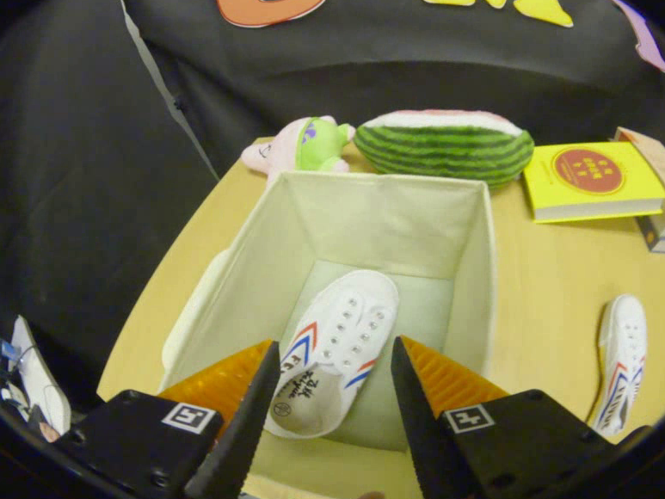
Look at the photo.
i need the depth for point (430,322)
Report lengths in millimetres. 279 millimetres
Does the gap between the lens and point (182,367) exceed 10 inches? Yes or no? no
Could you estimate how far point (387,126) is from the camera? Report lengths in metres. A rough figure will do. 0.35 metres
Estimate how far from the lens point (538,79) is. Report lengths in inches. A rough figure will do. 14 inches
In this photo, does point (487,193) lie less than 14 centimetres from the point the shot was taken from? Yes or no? no
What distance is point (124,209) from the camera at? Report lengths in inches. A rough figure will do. 25 inches
